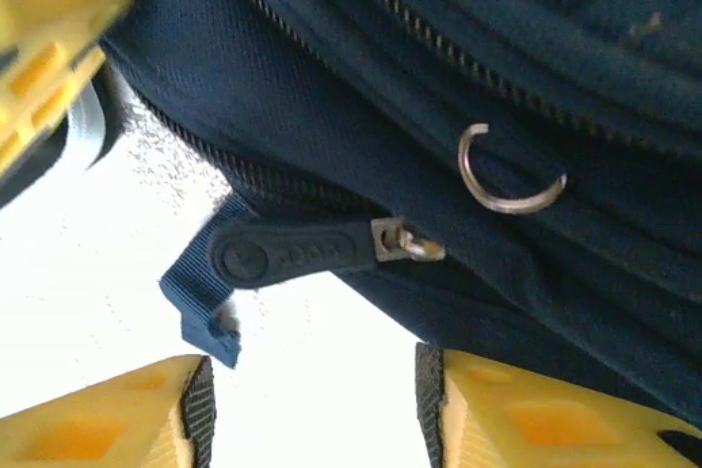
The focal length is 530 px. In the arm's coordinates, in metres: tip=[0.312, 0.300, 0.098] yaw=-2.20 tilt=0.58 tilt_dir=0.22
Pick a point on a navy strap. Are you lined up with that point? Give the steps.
Navy strap: pixel (190, 284)
Where the gripper would land: (429, 270)
Error right in the image ≈ -0.082 m
Error up in the image ≈ -0.009 m
Image right, in the arm's axes = (cos(yaw), sin(yaw)) = (cos(-2.20), sin(-2.20)) = (-0.589, -0.808)
Image up, in the arm's axes = (-sin(yaw), cos(yaw)) = (0.808, -0.589)
Move = error right · image right + error up · image up = -0.082 · (-0.589, -0.808) + (-0.009) · (0.808, -0.589) = (0.041, 0.072) m
New position = tip + move = (0.312, 0.300) + (0.041, 0.072) = (0.353, 0.372) m
Distance to move = √(0.041² + 0.072²) = 0.083 m
Lined up (within 0.02 m)? 0.083 ≥ 0.02, so no
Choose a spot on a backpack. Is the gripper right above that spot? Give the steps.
Backpack: pixel (479, 121)
Where the gripper would land: (429, 270)
Error right in the image ≈ 0.028 m
Error up in the image ≈ 0.043 m
Image right, in the arm's axes = (cos(yaw), sin(yaw)) = (cos(-2.20), sin(-2.20)) = (-0.589, -0.808)
Image up, in the arm's axes = (-sin(yaw), cos(yaw)) = (0.808, -0.589)
Move = error right · image right + error up · image up = 0.028 · (-0.589, -0.808) + 0.043 · (0.808, -0.589) = (0.018, -0.048) m
New position = tip + move = (0.312, 0.300) + (0.018, -0.048) = (0.330, 0.252) m
Distance to move = √(0.018² + (-0.048)²) = 0.051 m
Lined up (within 0.02 m)? 0.051 ≥ 0.02, so no
